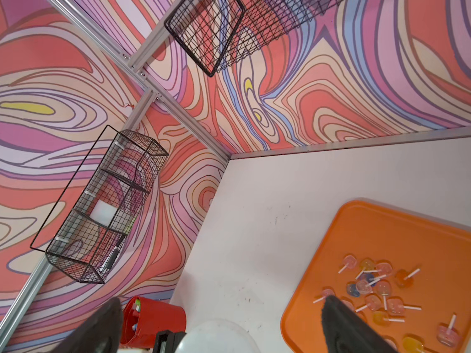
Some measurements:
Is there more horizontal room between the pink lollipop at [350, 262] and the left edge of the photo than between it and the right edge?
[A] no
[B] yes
B
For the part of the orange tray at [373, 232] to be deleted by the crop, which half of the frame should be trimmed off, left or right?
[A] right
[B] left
A
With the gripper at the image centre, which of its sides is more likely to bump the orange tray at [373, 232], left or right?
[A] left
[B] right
B
